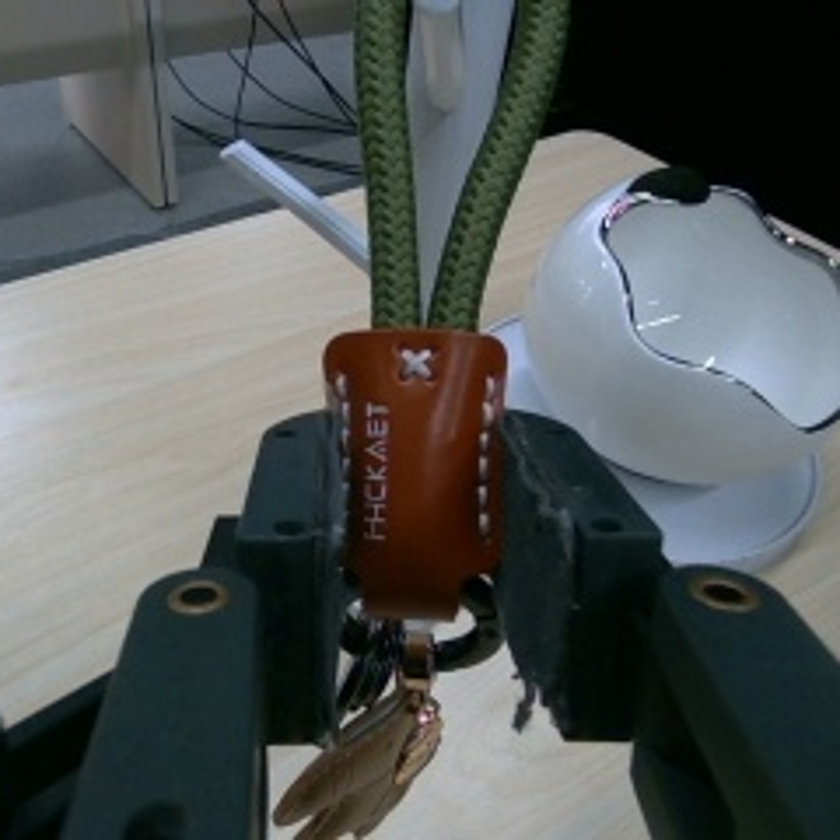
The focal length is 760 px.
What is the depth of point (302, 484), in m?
0.079
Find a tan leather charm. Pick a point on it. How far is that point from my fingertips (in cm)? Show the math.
Where the fingertips would meet: at (418, 470), depth ≈ 11.4 cm
Tan leather charm: at (411, 376), depth ≈ 8.7 cm
Ahead = object depth - fingertip depth = 8.7 - 11.4 = -2.7 cm
Right of the fingertips ≈ -0.3 cm
Down from the fingertips ≈ -1.2 cm
Total distance = √(ahead² + right² + down²) = √((-2.7)² + (-0.3)² + (-1.2)²) = 3.0 cm
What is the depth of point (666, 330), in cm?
35.0
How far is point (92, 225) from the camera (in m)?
1.691
